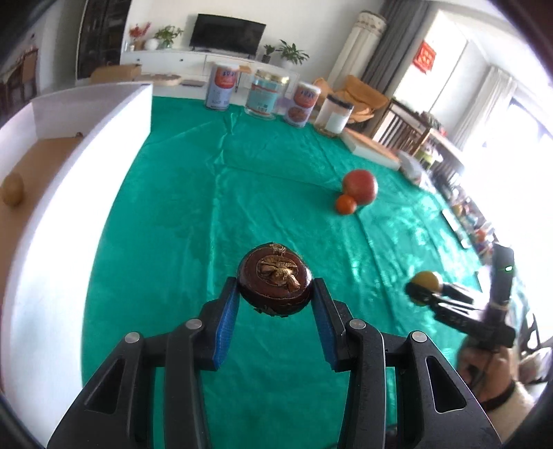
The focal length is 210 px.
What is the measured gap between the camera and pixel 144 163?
0.892 feet

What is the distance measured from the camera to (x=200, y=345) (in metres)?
0.067

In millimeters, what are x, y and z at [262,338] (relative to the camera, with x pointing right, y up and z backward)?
(-11, -104, -184)

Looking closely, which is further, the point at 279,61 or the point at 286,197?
the point at 279,61

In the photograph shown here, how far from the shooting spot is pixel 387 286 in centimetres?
27.8

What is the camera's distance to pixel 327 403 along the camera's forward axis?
0.507 ft

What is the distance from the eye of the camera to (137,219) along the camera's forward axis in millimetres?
214

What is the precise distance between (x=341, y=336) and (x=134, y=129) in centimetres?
34.9

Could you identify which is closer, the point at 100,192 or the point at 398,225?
the point at 100,192

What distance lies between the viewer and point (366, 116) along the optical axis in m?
1.660

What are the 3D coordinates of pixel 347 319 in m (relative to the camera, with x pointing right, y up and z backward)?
(0.031, -0.038, -0.080)

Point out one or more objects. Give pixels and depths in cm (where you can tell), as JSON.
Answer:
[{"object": "white box", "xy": [86, 166]}, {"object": "tabletop", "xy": [242, 193], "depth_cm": 29.7}, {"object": "dark mangosteen", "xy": [275, 283], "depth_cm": 10.8}]

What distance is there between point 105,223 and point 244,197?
0.622 feet

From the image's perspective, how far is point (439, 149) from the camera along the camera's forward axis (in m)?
2.358

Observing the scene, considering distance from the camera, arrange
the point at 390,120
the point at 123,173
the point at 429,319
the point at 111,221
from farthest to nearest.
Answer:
1. the point at 390,120
2. the point at 429,319
3. the point at 123,173
4. the point at 111,221

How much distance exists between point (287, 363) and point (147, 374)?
0.504ft

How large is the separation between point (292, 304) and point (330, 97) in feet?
1.894

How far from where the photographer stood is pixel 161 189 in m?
0.253
